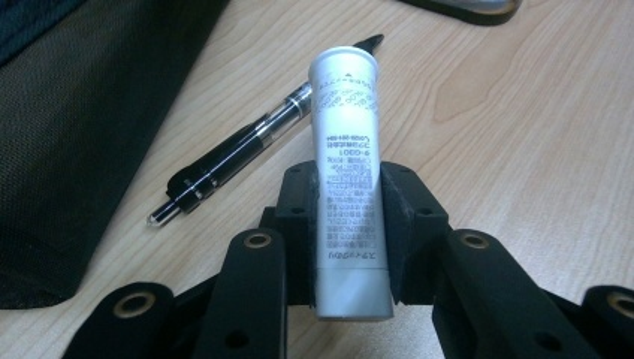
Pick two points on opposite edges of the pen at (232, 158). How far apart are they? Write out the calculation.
True size ~ 1.3 cm
Endpoints: (221, 144), (240, 168)
Apparent size = sqrt((240 - 221)**2 + (168 - 144)**2) = 31 px
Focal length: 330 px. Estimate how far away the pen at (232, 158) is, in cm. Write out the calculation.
Depth = focal length * true size / apparent size = 330 * 1.3 / 31 = 13.8 cm
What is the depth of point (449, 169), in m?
0.145
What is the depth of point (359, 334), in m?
0.110
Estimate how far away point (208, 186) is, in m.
0.130
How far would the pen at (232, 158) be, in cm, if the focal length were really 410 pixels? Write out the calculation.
Depth = focal length * true size / apparent size = 410 * 1.3 / 31 = 17.2 cm
